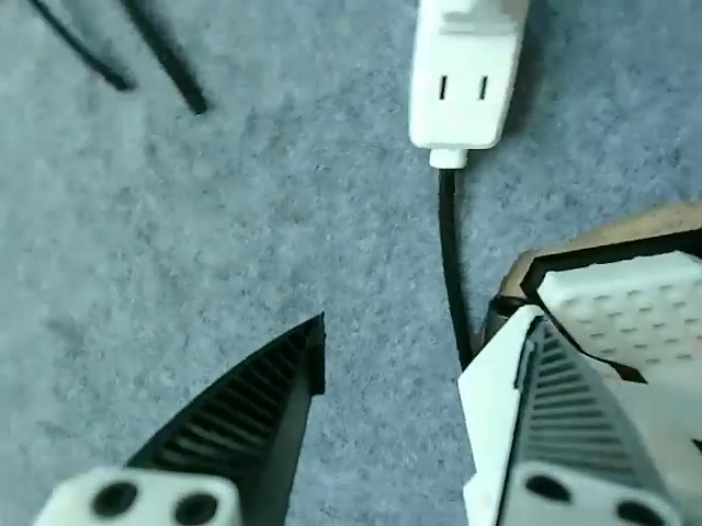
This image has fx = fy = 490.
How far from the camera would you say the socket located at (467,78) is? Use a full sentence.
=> The range from the camera to the socket located at (467,78) is 5.4 inches.
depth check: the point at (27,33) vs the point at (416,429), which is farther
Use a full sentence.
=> Between the point at (27,33) and the point at (416,429), the greater distance from the camera belongs to the point at (416,429).
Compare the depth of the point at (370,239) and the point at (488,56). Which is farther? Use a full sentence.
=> From the camera's viewpoint, the farther of the point at (370,239) and the point at (488,56) is the point at (370,239).
